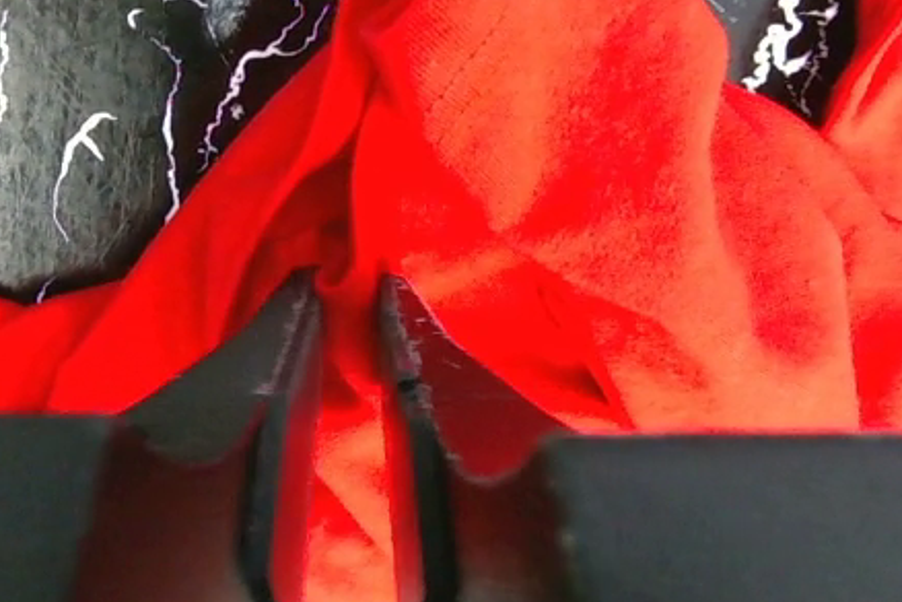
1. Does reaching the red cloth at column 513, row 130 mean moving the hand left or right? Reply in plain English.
Confirmed: right.
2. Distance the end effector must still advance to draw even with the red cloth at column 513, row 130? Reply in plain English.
0.6 centimetres more.
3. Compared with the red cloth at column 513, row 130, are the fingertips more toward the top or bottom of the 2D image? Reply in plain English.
The fingertips are nearer the bottom of the 2D image than the red cloth at column 513, row 130.
